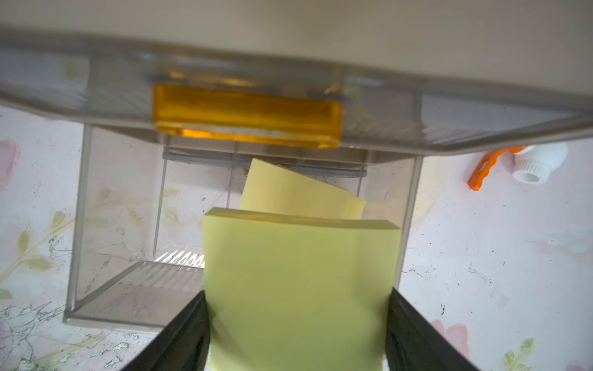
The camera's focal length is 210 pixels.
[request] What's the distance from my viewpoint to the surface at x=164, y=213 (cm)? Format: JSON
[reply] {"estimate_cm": 25.4}
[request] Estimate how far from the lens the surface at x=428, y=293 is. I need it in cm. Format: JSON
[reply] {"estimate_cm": 27.7}
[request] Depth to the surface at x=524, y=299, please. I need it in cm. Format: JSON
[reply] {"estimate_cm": 28.7}
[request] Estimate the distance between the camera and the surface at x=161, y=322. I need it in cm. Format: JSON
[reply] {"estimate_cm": 11.6}
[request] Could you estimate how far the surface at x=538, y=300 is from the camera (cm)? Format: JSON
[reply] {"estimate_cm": 28.9}
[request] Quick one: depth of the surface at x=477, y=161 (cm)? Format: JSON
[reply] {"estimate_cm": 28.3}
